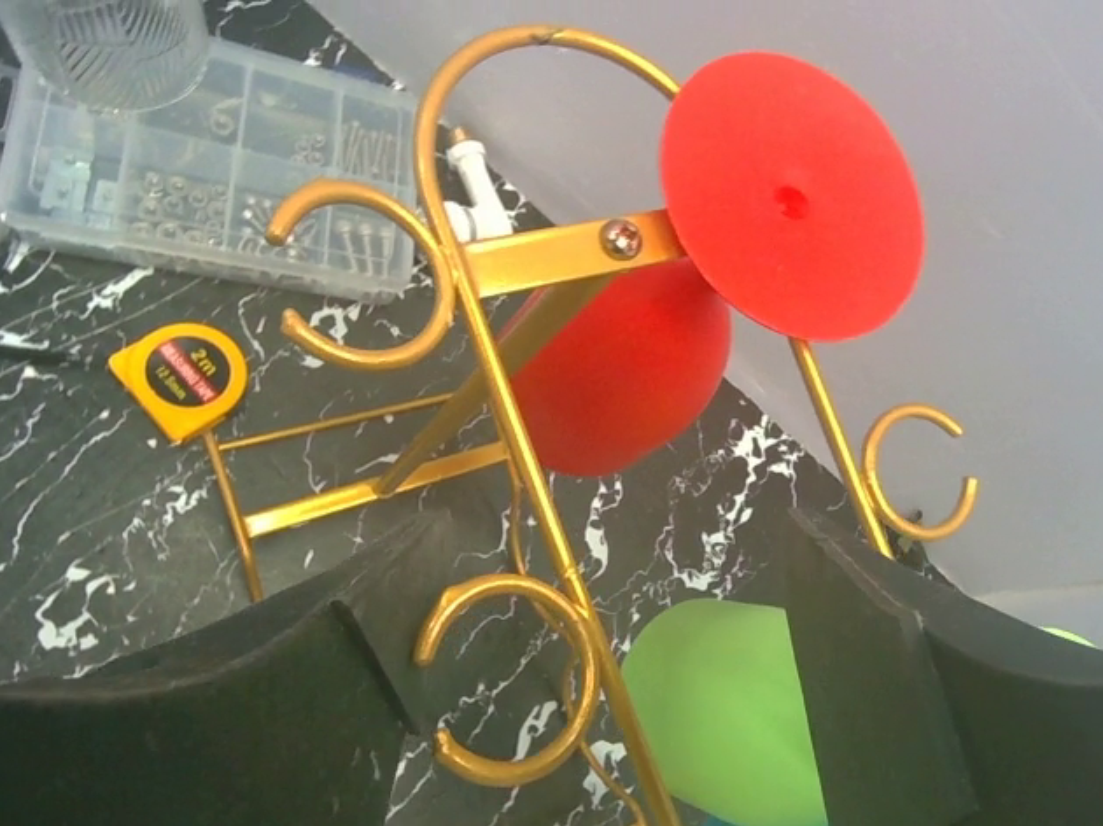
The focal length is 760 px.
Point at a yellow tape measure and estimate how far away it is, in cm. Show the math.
Location: (182, 368)
Endpoints: (153, 332), (222, 418)
Span in the image = √((222 - 153)² + (418 - 332)²) = 110 px
Real span ≈ 5.8 cm
Depth = focal length · real span / span in the image = 760 · 5.8 / 110 = 40.1 cm
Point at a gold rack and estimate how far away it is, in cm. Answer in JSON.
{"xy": [564, 258], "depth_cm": 16.1}
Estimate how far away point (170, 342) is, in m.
0.404
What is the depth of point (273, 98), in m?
0.446
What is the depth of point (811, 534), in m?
0.128
